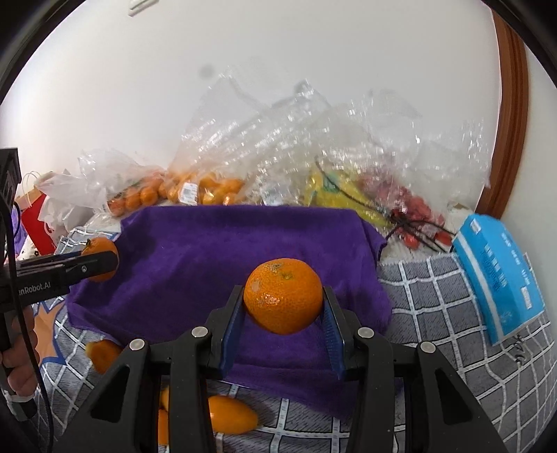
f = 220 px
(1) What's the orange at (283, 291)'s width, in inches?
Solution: 1.5
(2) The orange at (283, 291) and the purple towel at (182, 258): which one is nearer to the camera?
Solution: orange
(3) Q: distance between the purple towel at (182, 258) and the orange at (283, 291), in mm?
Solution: 206
